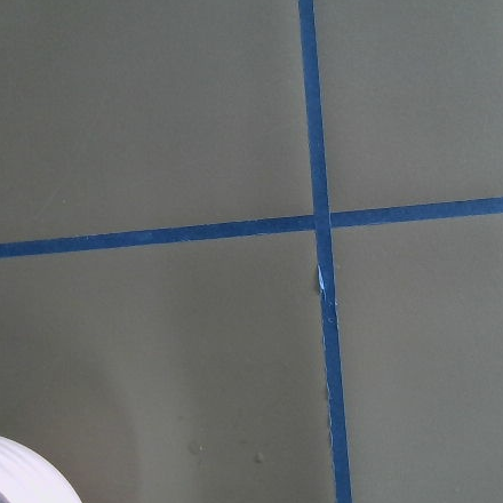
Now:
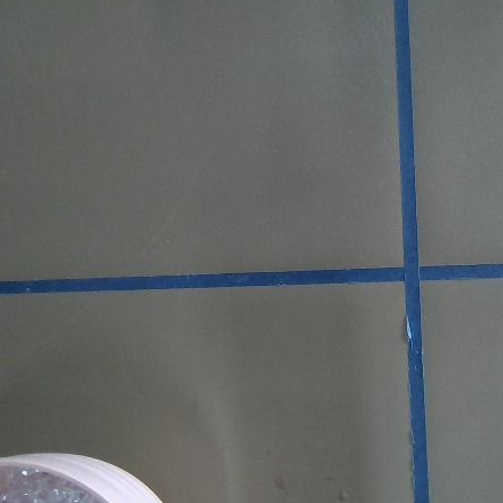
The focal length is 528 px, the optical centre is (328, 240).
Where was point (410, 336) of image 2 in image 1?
[323, 287]
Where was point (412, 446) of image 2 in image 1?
[329, 402]
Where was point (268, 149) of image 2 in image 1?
[165, 96]
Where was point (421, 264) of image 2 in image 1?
[331, 210]
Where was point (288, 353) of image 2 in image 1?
[196, 313]
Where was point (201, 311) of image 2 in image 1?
[103, 273]
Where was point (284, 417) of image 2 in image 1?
[194, 380]
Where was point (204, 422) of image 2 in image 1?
[111, 390]
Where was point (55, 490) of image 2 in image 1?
out of view
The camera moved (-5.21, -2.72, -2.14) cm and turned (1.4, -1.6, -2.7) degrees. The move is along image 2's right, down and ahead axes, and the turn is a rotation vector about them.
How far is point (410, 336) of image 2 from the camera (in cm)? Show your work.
In image 1: (323, 287)
Lens distortion: small
Without the rotation = (323, 287) rotated by (-1.4, 1.6, 2.7) degrees = (335, 300)
Shift in x = 335 - 410 = -75 px
Pixels from centre = 335 - 328 = 7 px
Depth = (focal length * move right - pixels from centre * move ahead) / shift = (528 * (-5.21) - 7 * (-2.14)) / (-75) = (-2750.88 - (-14.98)) / (-75) = -2735.9 / (-75) = 36.5 cm
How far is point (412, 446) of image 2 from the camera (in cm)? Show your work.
In image 1: (329, 402)
Lens distortion: small
Without the rotation = (329, 402) rotated by (-1.4, 1.6, 2.7) degrees = (336, 416)
Shift in x = 336 - 412 = -76 px
Pixels from centre = 336 - 328 = 8 px
Depth = (focal length * move right - pixels from centre * move ahead) / shift = (528 * (-5.21) - 8 * (-2.14)) / (-76) = (-2750.88 - (-17.12)) / (-76) = -2733.76 / (-76) = 36.0 cm
